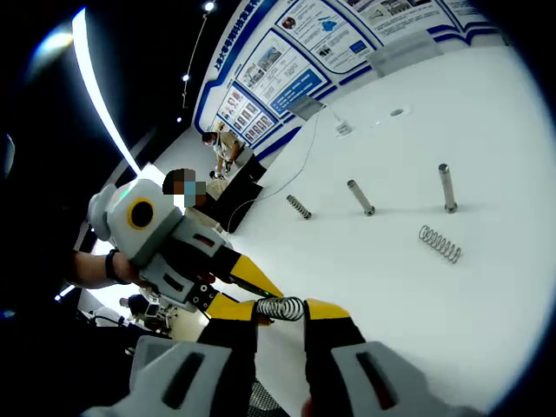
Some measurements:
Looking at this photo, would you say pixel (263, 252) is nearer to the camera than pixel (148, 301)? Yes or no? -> yes
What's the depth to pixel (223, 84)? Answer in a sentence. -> It's about 250.3 centimetres away.
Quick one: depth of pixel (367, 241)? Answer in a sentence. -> Pixel (367, 241) sits about 20.9 centimetres away.
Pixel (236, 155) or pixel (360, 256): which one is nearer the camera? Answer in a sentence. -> Pretty sure it's pixel (360, 256).
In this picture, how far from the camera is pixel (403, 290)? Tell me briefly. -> About 13.5 centimetres.
